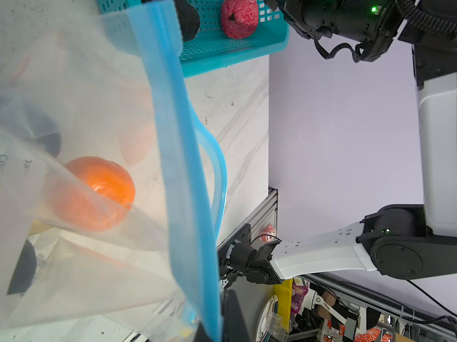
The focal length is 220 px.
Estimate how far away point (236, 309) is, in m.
0.080
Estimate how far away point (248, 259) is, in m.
0.525
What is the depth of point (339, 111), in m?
0.610
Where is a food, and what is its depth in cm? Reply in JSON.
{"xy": [240, 8], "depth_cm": 37.2}
